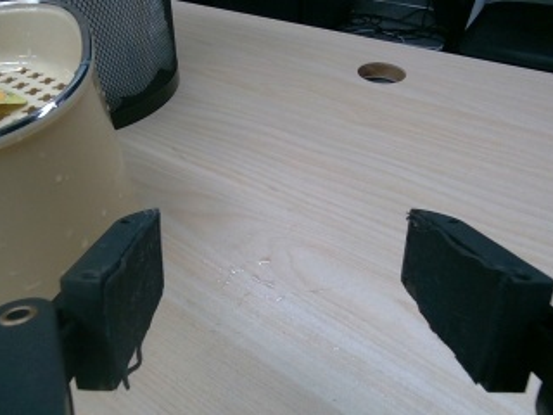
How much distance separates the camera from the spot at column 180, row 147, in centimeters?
31.3 cm
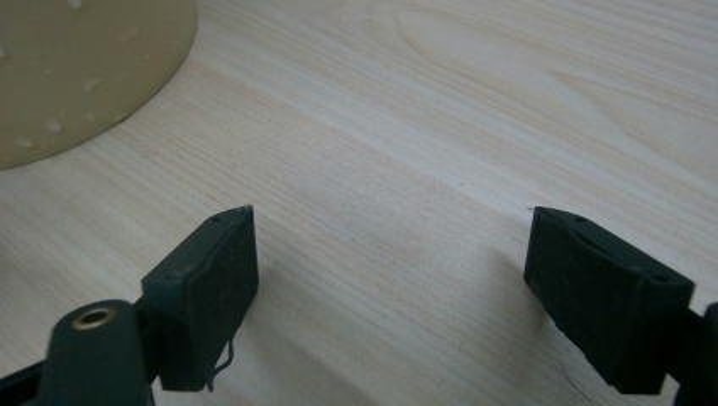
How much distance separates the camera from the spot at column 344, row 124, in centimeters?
13.2 cm
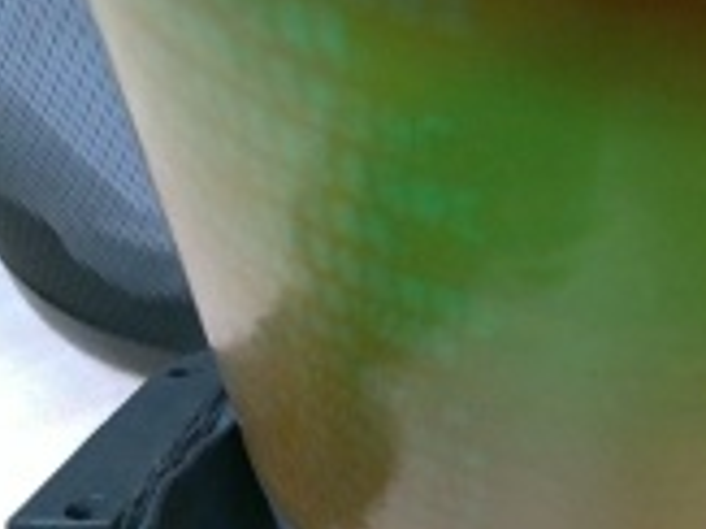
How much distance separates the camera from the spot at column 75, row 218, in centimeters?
23.2 cm
